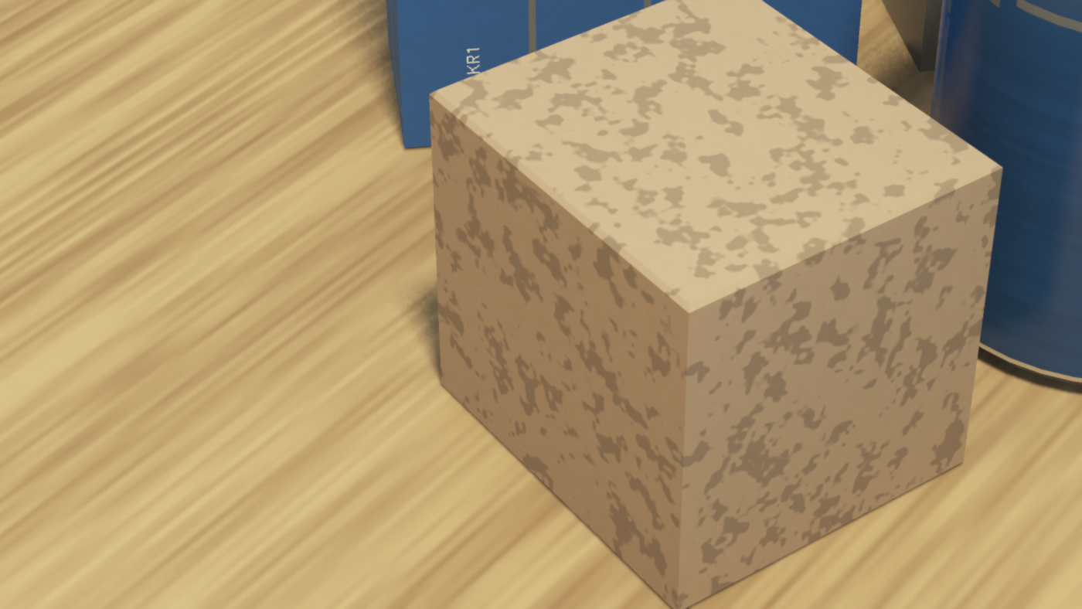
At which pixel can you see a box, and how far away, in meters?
[709, 283], 0.364 meters

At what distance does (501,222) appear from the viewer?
399mm

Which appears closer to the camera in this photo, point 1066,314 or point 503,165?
point 503,165

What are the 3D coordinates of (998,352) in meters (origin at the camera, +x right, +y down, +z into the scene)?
(0.080, 0.008, 0.441)

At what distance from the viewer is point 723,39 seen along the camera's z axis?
0.414m

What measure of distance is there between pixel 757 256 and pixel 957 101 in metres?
0.073

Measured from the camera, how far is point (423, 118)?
493 mm

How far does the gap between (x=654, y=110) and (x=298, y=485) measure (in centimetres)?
8.8

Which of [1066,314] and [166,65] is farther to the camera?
[166,65]

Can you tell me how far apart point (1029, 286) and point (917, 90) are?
93 millimetres

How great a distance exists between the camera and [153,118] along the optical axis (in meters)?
0.507

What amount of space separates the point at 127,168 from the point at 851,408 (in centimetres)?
16.7

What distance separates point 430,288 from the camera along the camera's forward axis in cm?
46.4

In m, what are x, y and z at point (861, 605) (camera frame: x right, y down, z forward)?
(0.051, 0.048, 0.400)

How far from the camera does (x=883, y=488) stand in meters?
0.415

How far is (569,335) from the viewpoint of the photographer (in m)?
0.394

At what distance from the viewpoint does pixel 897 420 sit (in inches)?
16.01

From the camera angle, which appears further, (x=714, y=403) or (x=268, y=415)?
(x=268, y=415)
